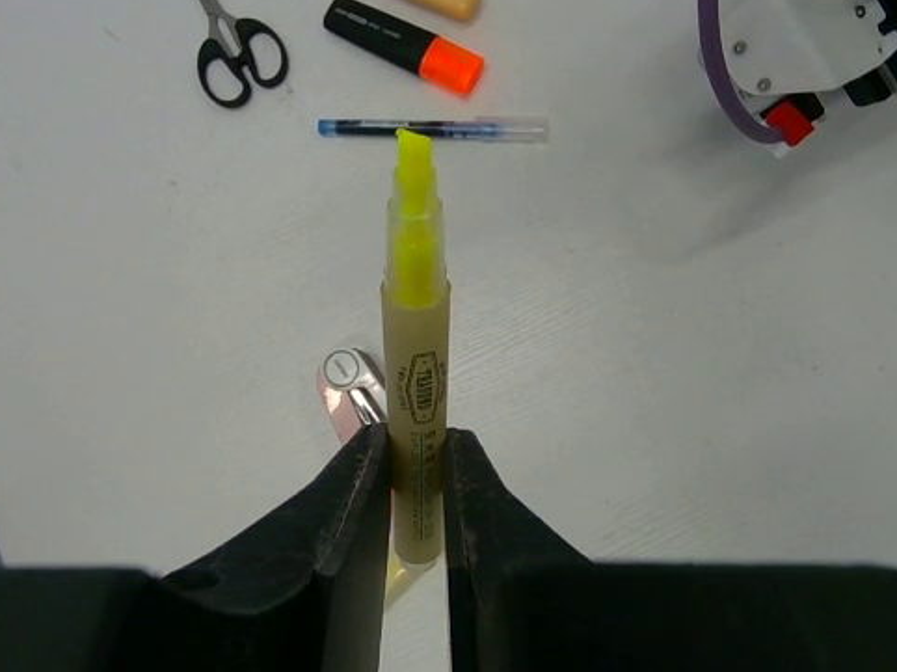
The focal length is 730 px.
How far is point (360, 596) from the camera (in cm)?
9.3
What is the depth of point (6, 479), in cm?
46.3
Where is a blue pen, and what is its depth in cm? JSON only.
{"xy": [531, 131], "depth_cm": 44.1}
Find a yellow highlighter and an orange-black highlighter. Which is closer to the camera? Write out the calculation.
Yellow highlighter: pixel (414, 295), depth: about 10.9 cm
Orange-black highlighter: pixel (369, 28), depth: about 44.6 cm
Compare the depths: 10.9 < 44.6
Closer to the camera: yellow highlighter
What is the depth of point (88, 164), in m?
0.48
